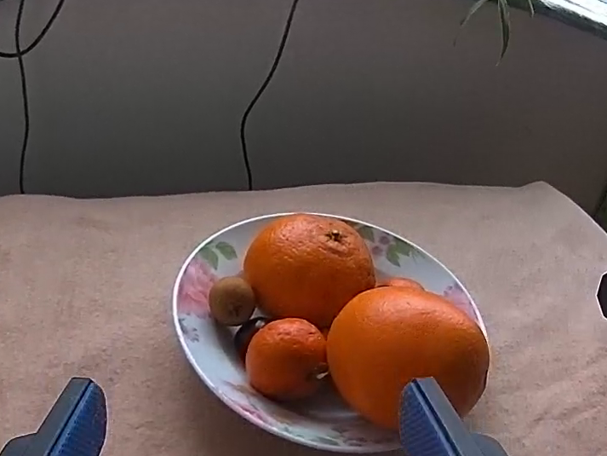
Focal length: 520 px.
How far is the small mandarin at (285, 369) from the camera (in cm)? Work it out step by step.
Actual size ≈ 3.9 cm
Endpoints: (284, 319), (287, 401)
Apparent size = √((287 - 284)² + (401 - 319)²) = 82 px
Depth = focal length · actual size / apparent size = 520 · 3.9 / 82 = 24.7 cm
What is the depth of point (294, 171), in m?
0.58
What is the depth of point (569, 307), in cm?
35.2
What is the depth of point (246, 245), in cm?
32.6
